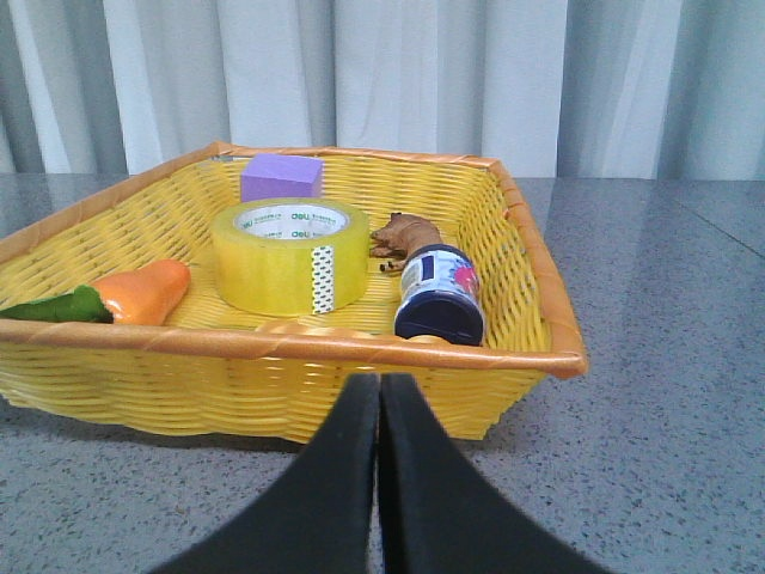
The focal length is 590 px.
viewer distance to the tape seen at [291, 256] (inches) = 14.5
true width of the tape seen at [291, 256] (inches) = 4.0
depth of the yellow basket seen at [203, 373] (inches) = 9.1
